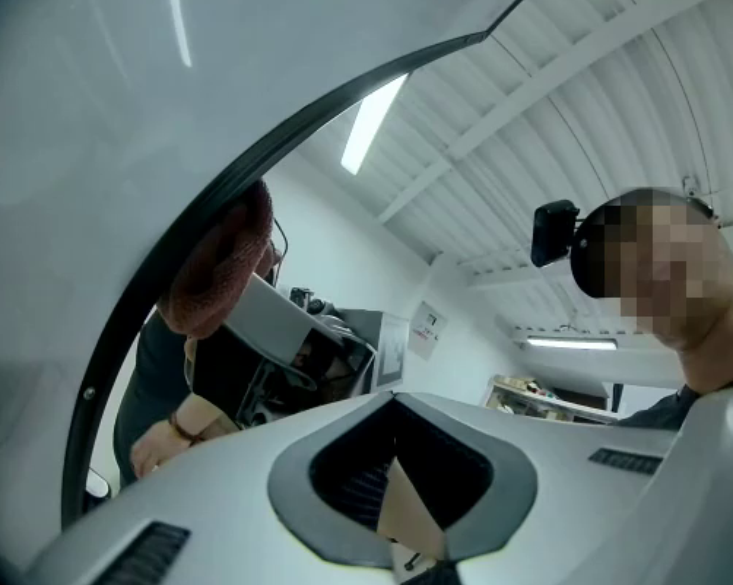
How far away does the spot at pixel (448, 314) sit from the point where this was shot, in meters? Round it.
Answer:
It's 2.66 meters away.
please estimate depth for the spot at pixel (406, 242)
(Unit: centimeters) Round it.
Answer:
I'd estimate 270 centimeters.
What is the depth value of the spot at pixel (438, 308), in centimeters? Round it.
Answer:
I'd estimate 261 centimeters.
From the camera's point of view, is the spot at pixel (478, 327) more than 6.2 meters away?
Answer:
no
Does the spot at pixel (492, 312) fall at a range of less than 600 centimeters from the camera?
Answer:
yes
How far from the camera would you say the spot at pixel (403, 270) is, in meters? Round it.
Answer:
Roughly 2.64 meters.
